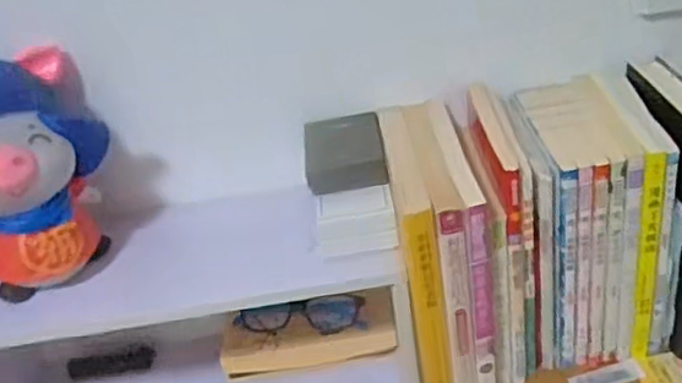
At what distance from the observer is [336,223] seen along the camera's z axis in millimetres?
588

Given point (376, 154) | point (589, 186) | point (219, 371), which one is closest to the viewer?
point (589, 186)

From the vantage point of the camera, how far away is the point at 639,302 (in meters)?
0.599

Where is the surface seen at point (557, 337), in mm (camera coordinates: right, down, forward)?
(184, 123, 618)

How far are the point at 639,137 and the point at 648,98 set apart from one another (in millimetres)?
66

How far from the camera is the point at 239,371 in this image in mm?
709

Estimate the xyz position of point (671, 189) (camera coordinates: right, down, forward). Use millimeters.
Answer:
(248, -2, 546)

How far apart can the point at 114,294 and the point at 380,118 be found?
0.882ft

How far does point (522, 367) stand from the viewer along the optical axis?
616 millimetres

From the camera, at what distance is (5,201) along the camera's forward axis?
1.832ft

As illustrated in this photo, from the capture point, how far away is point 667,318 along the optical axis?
609 mm

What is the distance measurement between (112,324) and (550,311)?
0.363m

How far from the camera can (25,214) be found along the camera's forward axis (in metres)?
0.584

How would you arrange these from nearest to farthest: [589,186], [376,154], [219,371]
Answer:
[589,186]
[376,154]
[219,371]

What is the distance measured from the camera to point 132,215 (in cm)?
67.6

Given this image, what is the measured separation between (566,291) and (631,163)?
122 mm

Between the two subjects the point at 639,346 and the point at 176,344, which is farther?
the point at 176,344

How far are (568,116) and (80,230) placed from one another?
398 millimetres

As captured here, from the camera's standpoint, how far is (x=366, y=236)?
1.928 ft

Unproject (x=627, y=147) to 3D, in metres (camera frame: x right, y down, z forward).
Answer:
(0.212, -0.032, 0.543)

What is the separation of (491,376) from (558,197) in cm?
16.0

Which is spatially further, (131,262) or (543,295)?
(131,262)
